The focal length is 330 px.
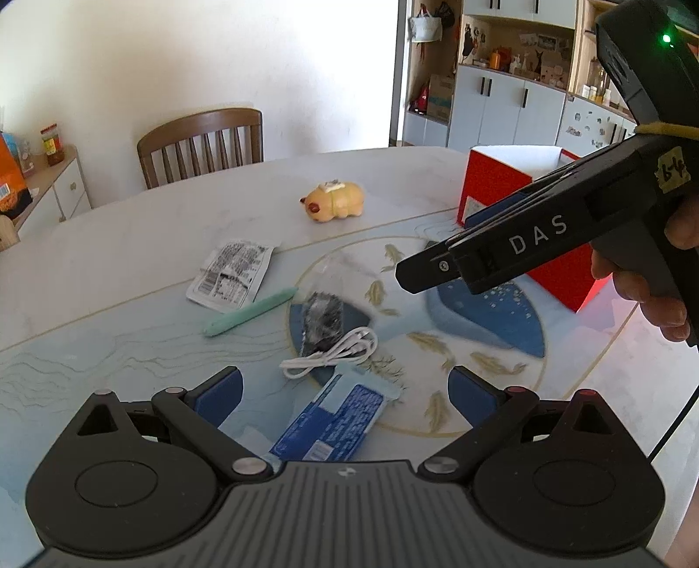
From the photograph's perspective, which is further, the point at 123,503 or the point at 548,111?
the point at 548,111

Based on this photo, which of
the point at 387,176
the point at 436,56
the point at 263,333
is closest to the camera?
the point at 263,333

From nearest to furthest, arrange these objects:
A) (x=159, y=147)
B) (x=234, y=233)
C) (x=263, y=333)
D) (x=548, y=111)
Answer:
(x=263, y=333), (x=234, y=233), (x=159, y=147), (x=548, y=111)

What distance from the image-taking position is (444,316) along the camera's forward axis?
0.942ft

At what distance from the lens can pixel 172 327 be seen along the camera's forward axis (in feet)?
0.864

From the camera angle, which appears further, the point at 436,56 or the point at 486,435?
the point at 436,56

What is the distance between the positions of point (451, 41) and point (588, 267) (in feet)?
9.551

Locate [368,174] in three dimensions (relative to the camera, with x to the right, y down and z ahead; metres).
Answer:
(0.039, -0.196, 0.530)

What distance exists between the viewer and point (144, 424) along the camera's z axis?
0.079 metres

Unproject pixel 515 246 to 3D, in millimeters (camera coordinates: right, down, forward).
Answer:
(57, -15, 99)

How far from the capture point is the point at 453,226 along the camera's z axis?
41.2cm

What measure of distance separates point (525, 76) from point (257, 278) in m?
2.517

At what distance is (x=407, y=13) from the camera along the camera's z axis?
2.137 metres

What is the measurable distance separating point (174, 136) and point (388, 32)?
0.926 m

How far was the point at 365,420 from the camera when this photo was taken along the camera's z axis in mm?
195

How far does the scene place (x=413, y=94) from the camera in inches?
105.03

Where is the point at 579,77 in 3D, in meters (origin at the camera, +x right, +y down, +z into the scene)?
(1.460, -1.333, 1.312)

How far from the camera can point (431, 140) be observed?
8.733 feet

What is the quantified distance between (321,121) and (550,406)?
131.9 cm

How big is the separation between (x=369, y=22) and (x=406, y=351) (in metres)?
1.314

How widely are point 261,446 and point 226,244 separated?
0.229m

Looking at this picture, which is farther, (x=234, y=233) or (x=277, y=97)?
(x=277, y=97)

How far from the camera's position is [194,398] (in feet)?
0.314
